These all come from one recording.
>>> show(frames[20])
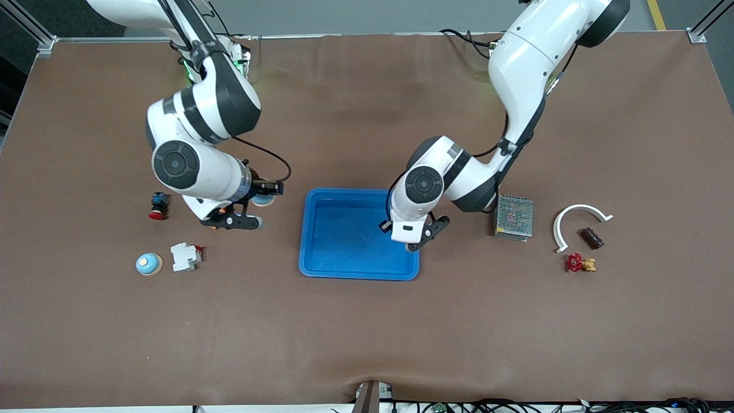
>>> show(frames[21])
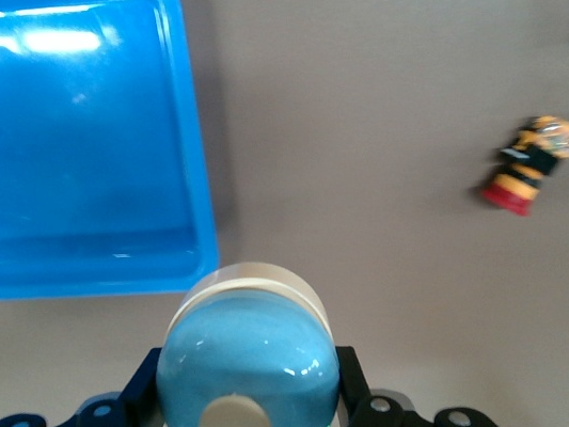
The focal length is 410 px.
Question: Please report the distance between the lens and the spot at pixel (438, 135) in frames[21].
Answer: 13.4 in

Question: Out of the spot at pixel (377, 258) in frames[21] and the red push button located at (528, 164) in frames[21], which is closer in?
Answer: The red push button located at (528, 164) in frames[21]

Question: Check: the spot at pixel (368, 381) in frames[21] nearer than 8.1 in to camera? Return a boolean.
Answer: False

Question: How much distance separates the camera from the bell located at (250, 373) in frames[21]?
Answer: 4.5 in

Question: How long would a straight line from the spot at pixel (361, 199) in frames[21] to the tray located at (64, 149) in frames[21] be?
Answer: 10.2 in

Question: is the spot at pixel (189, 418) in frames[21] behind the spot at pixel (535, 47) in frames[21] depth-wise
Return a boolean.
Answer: False

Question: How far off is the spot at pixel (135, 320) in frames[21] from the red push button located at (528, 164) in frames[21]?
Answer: 15.3 in

